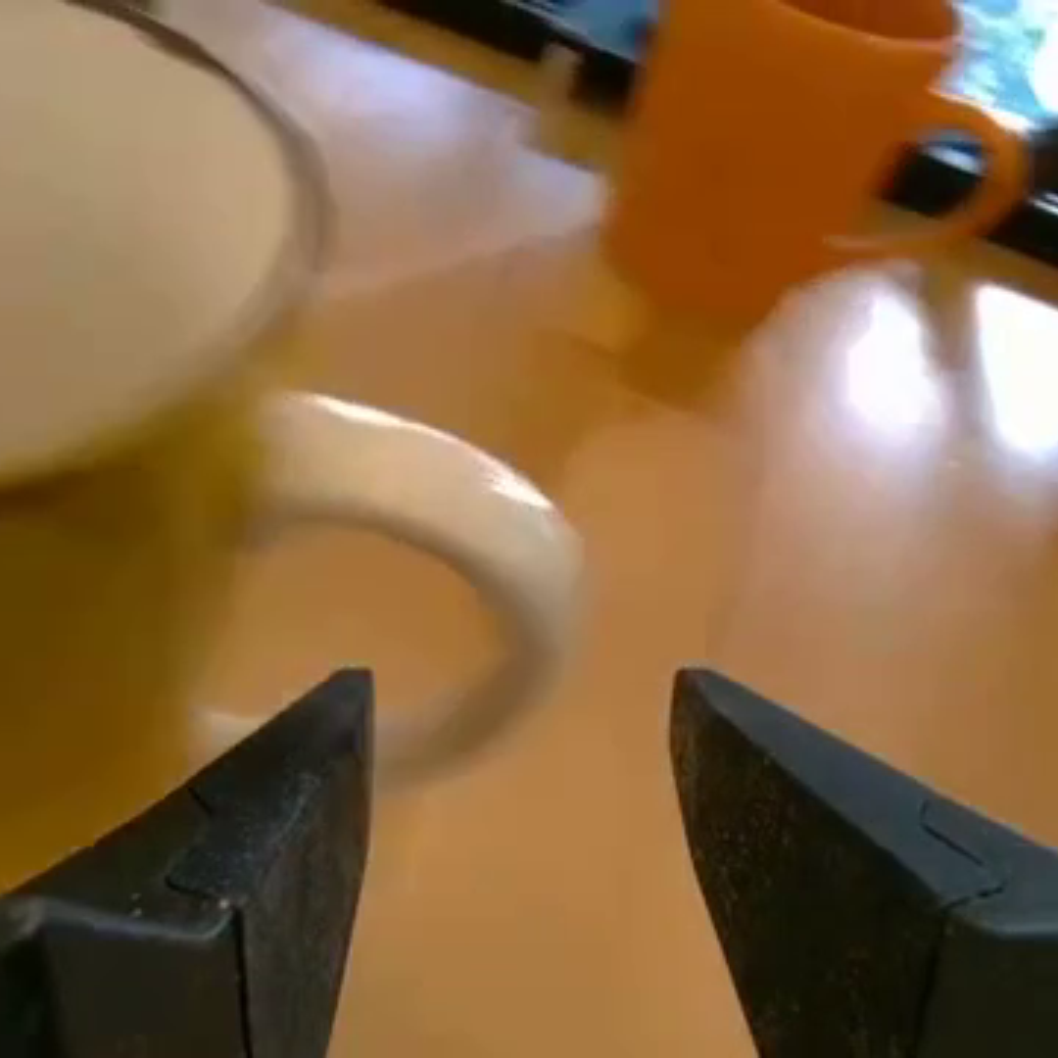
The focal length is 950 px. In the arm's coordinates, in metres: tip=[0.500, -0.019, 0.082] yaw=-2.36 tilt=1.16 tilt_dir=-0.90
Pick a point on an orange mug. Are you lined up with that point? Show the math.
Orange mug: pixel (774, 148)
Spot straight below the gripper: (519, 704)
Error right in the picture ≈ 0.092 m
Error up in the picture ≈ 0.212 m
Picture right, in the arm's axes = (cos(yaw), sin(yaw)) = (cos(-2.36), sin(-2.36)) = (-0.710, -0.704)
Picture up, in the arm's axes = (-sin(yaw), cos(yaw)) = (0.704, -0.710)
Move = error right * picture right + error up * picture up = 0.092 * (-0.710, -0.704) + 0.212 * (0.704, -0.710) = (0.084, -0.215) m
New position = tip + move = (0.500, -0.019) + (0.084, -0.215) = (0.584, -0.234) m
Length of the move = sqrt(0.084^2 + (-0.215)^2) = 0.231 m
Lined up (within 0.02 m)? 0.231 >= 0.02, so no
